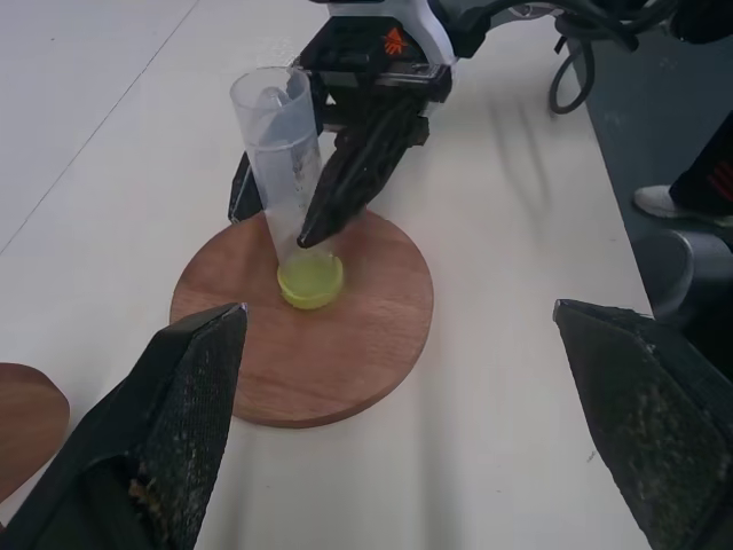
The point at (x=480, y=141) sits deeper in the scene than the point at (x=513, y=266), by 2.7 inches.
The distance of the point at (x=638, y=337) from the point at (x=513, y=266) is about 7.4 inches.
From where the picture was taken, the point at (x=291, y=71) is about 6.4 inches away.
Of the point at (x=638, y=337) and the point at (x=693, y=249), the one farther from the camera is the point at (x=693, y=249).
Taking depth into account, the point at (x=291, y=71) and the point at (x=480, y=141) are 7.8 inches apart.
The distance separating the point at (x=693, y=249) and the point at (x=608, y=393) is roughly 15.3 inches.
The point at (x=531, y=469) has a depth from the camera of 7.7 inches.
